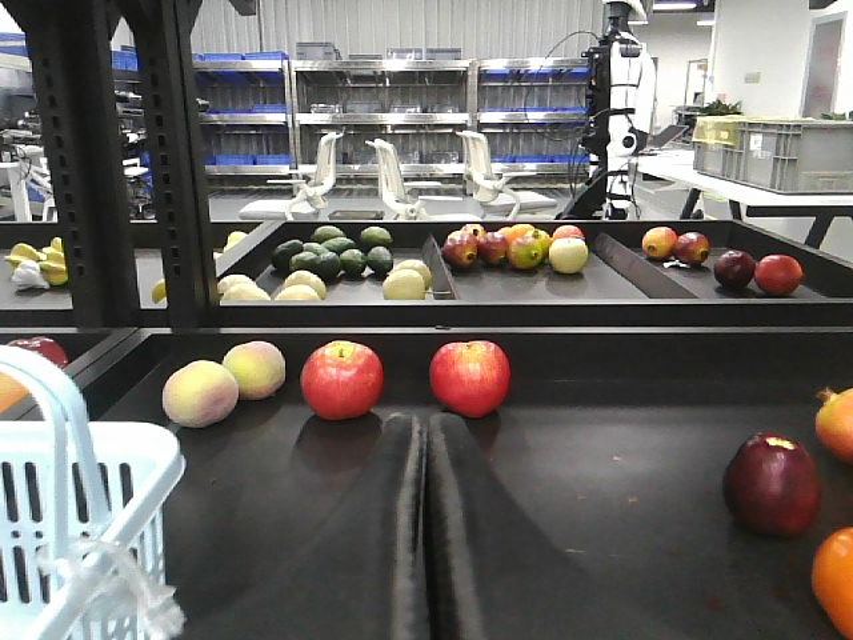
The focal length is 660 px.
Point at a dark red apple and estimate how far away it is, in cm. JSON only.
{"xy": [771, 480], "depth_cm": 55.0}
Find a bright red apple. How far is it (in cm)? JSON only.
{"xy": [691, 247], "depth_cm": 145.6}
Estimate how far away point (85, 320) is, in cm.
93.7
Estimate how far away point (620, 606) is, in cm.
6.4
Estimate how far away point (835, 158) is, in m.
2.077
